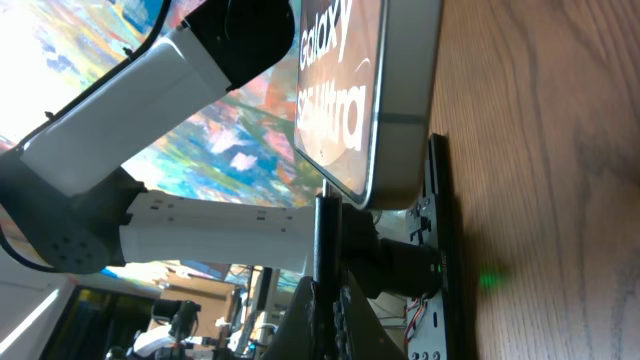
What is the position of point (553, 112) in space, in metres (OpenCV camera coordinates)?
(0.230, -0.064, 0.313)

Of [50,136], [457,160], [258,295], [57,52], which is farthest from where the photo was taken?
[258,295]

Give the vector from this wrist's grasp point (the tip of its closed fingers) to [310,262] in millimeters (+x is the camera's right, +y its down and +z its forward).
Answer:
(-6, 48, 225)

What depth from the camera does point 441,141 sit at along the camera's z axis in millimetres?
478

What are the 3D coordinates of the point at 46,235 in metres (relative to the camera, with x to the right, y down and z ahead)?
(-0.227, 0.048, 0.269)

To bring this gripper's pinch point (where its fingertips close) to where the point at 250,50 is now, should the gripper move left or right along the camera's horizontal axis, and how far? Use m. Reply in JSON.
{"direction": "left", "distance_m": 0.045}

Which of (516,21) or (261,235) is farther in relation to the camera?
(516,21)

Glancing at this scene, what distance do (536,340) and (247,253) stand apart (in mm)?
263

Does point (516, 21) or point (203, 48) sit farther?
point (516, 21)

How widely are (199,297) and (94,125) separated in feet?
11.628

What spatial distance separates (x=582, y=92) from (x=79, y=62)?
1215 mm

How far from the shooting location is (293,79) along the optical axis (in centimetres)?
93.3

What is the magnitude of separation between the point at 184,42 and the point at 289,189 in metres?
1.273

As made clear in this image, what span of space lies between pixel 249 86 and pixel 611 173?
89.2 cm

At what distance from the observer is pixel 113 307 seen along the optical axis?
4063 mm

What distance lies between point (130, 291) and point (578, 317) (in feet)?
15.793

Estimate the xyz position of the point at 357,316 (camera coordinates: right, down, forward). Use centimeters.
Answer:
(0.8, 2.9, 6.7)

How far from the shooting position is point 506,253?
1.052ft

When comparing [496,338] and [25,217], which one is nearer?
[25,217]

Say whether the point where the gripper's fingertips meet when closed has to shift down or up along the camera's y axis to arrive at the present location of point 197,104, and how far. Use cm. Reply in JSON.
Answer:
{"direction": "up", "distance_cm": 9.0}

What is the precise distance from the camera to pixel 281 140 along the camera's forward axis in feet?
3.884

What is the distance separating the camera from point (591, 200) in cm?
25.6

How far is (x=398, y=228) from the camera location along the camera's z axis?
51.1 centimetres

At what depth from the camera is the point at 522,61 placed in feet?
1.221

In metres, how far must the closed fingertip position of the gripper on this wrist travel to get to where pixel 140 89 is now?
0.211

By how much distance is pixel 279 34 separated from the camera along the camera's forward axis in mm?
217

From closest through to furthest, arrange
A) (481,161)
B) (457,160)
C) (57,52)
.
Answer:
(481,161) < (457,160) < (57,52)
